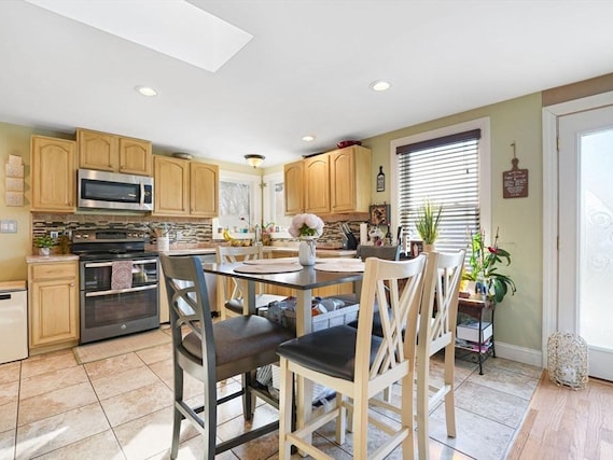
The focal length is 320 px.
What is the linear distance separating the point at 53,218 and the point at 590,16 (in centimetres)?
488

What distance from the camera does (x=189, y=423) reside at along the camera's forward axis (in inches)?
73.8

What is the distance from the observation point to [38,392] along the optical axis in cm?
229

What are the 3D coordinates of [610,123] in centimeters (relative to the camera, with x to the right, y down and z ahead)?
(223, -78, 231)

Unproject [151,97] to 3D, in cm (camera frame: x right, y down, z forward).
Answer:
(-132, -113, 269)

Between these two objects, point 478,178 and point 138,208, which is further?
point 138,208

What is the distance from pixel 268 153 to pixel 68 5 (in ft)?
9.76

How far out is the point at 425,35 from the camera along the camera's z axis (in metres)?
1.85

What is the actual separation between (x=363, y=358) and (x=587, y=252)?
240 centimetres

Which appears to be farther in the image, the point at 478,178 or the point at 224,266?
the point at 478,178

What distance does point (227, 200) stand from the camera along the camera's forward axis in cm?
510

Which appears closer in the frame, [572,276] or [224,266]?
[224,266]

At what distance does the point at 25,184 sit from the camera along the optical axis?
133 inches

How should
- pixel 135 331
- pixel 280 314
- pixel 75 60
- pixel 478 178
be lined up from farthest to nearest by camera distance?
pixel 135 331 → pixel 478 178 → pixel 75 60 → pixel 280 314

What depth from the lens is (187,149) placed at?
4322 millimetres

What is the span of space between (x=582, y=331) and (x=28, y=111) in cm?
518

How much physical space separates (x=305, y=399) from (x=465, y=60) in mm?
2313

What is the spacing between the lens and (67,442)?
1736 mm

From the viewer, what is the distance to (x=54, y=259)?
121 inches

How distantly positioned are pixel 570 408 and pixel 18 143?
5319 mm

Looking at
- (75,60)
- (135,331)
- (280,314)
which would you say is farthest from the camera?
(135,331)

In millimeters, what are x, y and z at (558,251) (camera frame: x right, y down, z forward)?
(2034, 174, 2534)

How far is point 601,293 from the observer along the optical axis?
93.9 inches
